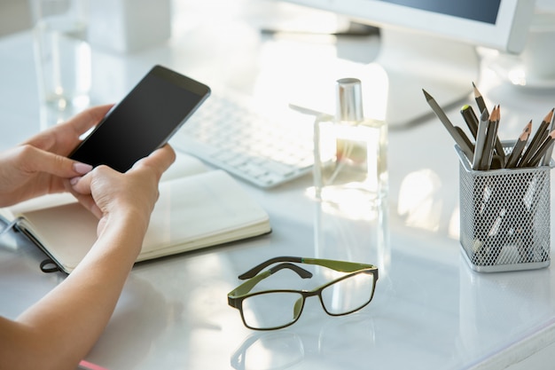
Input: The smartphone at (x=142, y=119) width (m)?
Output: The smartphone at (x=142, y=119) has a width of 0.058 metres.
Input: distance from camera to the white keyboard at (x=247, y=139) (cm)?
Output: The distance from the camera to the white keyboard at (x=247, y=139) is 141.5 centimetres.
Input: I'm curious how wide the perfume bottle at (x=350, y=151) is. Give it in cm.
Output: The perfume bottle at (x=350, y=151) measures 7.0 centimetres across.
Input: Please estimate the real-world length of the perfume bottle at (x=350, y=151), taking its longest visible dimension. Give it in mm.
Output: The estimate for the length of the perfume bottle at (x=350, y=151) is 119 millimetres.
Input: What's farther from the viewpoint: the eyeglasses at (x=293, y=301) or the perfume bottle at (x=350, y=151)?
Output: Given the eyeglasses at (x=293, y=301) and the perfume bottle at (x=350, y=151), the farther one from the lens is the perfume bottle.
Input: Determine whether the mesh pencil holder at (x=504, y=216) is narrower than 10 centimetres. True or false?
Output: True.
